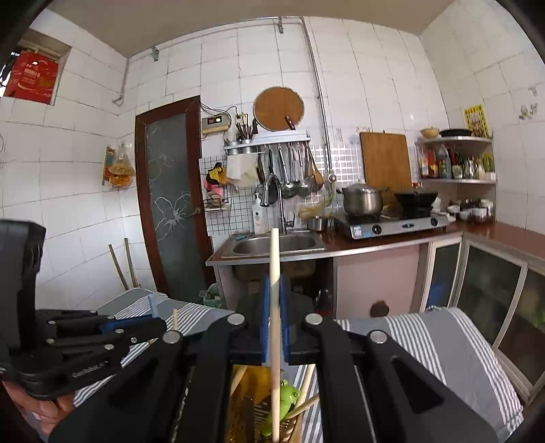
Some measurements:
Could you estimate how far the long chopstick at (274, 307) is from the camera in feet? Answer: approximately 0.3 feet
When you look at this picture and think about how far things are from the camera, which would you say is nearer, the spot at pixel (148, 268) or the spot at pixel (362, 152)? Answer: the spot at pixel (362, 152)
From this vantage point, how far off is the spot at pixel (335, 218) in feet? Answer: approximately 4.3 feet
